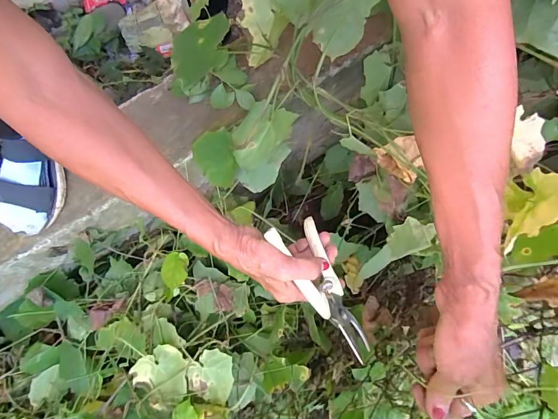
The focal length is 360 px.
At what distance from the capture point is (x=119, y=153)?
11.31 inches

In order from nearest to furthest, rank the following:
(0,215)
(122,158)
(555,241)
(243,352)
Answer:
(122,158) → (555,241) → (0,215) → (243,352)

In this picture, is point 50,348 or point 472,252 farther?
point 50,348

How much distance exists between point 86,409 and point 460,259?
0.672m

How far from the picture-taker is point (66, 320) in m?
0.683

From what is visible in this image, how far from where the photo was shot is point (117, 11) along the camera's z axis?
1.015 metres

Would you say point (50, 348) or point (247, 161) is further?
point (50, 348)

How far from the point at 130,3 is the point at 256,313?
0.937 m

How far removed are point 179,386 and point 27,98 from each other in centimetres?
52.0

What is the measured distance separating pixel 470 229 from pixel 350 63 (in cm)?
52.6

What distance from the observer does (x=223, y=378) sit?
616 millimetres

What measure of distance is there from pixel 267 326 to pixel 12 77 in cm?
60.0

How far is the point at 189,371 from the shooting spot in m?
0.615

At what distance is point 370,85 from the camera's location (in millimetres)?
564

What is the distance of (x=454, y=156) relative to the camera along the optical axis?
9.49 inches

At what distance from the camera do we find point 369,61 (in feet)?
1.845

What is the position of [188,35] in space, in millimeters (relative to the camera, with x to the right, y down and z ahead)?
(-142, -272, 550)

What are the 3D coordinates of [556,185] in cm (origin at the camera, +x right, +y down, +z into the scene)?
(23.5, -2.0, 30.8)

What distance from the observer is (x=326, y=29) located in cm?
50.1

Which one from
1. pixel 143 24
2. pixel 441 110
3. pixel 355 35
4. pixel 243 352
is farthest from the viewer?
pixel 143 24

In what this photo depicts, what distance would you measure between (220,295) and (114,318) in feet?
0.685

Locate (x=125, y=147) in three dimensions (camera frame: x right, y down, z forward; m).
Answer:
(-0.126, -0.051, 0.292)

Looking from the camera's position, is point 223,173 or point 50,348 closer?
point 223,173
